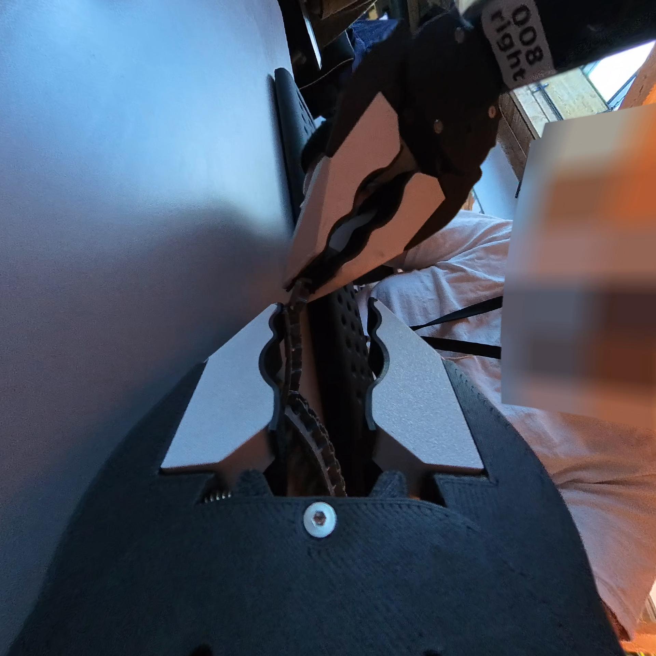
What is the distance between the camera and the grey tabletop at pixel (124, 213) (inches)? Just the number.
4.0
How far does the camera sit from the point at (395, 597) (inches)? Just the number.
1.6
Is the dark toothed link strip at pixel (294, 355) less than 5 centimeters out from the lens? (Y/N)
N
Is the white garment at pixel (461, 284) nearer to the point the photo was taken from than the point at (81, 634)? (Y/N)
N
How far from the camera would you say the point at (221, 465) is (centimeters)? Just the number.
6.3
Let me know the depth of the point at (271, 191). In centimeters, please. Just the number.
23.2
